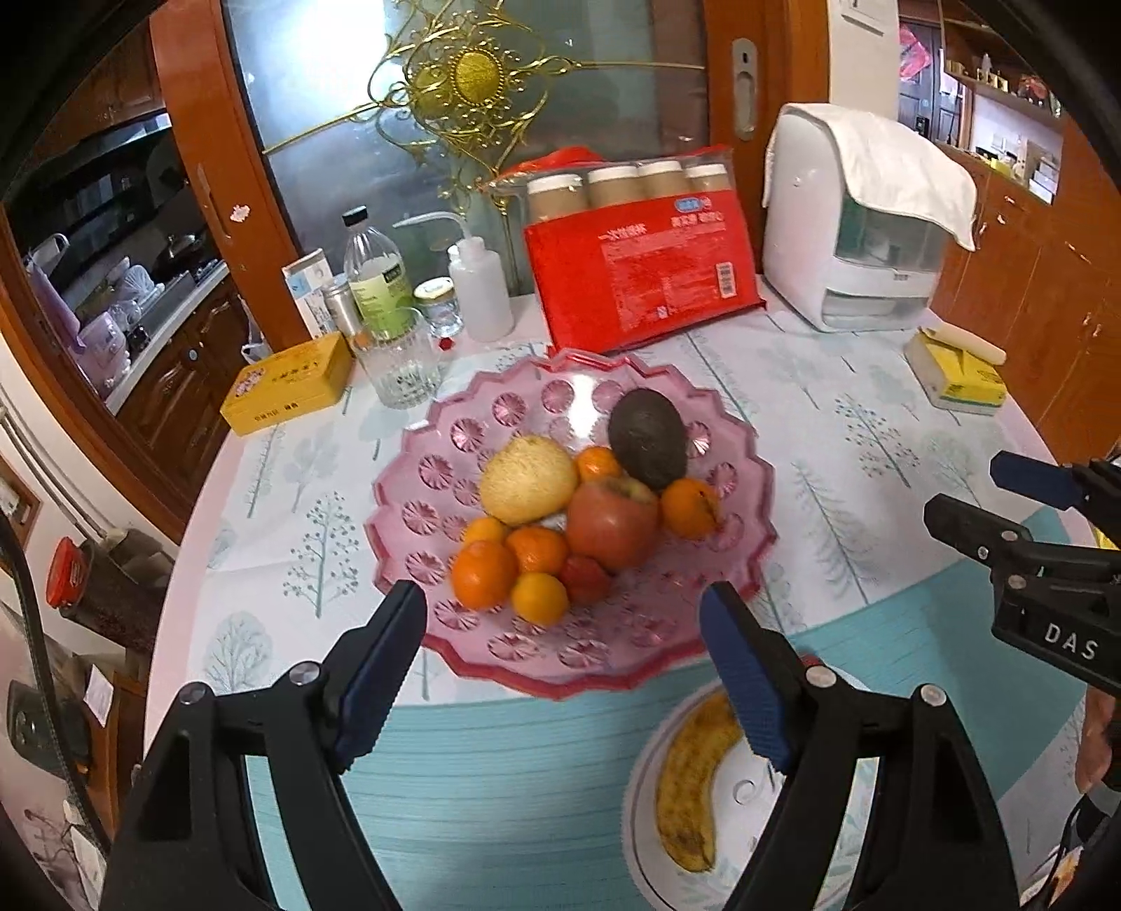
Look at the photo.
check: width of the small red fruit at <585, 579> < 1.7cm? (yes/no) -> No.
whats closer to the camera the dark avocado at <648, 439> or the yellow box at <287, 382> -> The dark avocado.
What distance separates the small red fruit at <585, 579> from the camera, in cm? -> 27.0cm.
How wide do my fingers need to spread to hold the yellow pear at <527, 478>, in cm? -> 7.1cm.
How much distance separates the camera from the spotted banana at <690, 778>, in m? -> 0.190m.
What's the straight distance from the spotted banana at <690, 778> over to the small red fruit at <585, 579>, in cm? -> 14.3cm.
